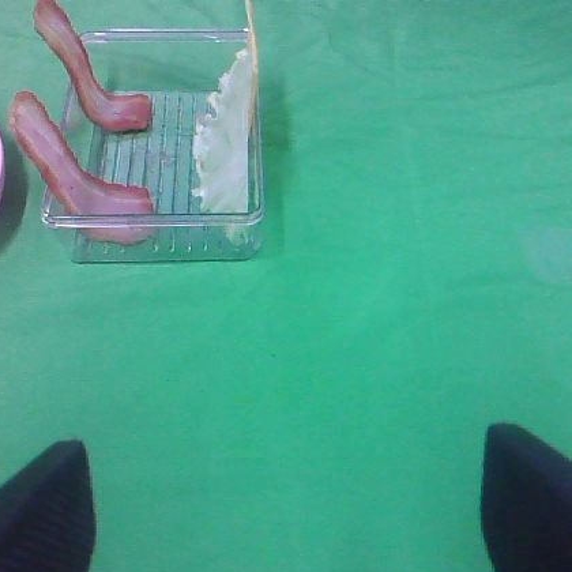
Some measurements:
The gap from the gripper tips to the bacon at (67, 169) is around 35.3 cm.
